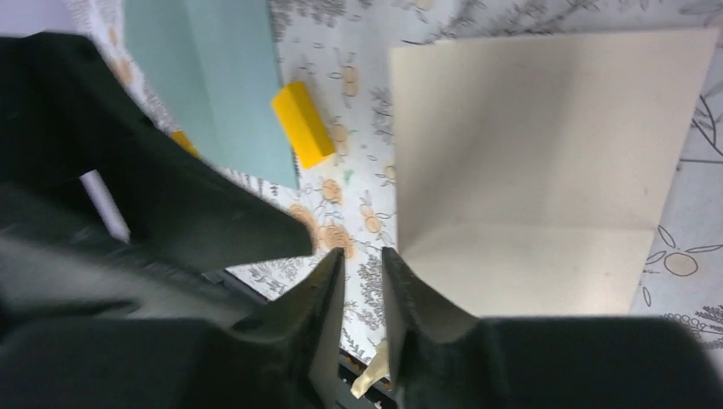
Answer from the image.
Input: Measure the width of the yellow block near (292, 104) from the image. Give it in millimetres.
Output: 24
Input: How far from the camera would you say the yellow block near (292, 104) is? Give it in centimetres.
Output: 22.7
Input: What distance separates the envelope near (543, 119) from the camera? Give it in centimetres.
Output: 14.4
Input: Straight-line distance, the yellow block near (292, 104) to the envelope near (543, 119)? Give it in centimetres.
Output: 14.5
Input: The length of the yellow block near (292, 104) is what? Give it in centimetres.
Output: 5.1
